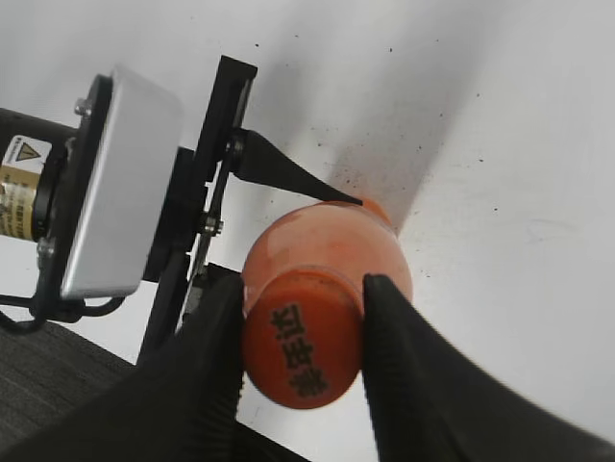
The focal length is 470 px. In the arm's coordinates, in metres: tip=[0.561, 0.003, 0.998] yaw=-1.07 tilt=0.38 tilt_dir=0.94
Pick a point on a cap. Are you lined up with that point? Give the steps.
Cap: at (299, 346)
Where the gripper would land: (304, 312)
Offset right in the picture ~ 0.000 m
Offset up in the picture ~ -0.004 m
Picture right, in the arm's axes = (cos(yaw), sin(yaw)) = (cos(-1.07), sin(-1.07)) = (0.480, -0.877)
Picture up, in the arm's axes = (-sin(yaw), cos(yaw)) = (0.877, 0.480)
Move = offset right * picture right + offset up * picture up = 0.000 * (0.480, -0.877) + (-0.004) * (0.877, 0.480) = (-0.004, -0.002) m
Goal = tip + move = (0.561, 0.003) + (-0.004, -0.002) = (0.557, 0.001) m
Distance to move = sqrt((-0.004)**2 + (-0.002)**2) = 0.004 m
Lined up (within 0.02 m)? 0.004 < 0.02, so yes
